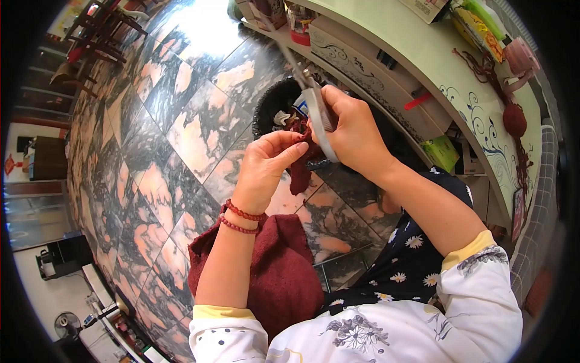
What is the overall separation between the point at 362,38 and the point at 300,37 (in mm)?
339

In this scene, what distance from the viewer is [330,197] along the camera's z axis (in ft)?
2.516

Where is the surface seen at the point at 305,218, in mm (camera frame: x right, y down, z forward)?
(88, 169, 784)

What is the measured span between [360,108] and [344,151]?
5.5cm

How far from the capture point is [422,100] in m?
0.395

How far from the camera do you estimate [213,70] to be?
0.913m

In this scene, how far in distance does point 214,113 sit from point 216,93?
0.122 meters

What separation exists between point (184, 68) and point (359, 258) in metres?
1.539

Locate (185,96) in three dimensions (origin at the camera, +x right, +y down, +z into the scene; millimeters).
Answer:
(-610, -505, 945)

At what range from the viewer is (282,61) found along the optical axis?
2.682ft

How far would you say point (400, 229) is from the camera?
1.241 ft

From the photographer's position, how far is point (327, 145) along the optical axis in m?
0.209

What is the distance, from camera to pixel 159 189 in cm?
97.5

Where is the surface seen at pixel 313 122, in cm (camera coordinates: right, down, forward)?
(3.1, -6.2, 19.6)

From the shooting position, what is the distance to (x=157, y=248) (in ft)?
3.315

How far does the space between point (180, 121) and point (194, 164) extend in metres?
0.300

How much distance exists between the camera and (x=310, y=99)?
0.191m
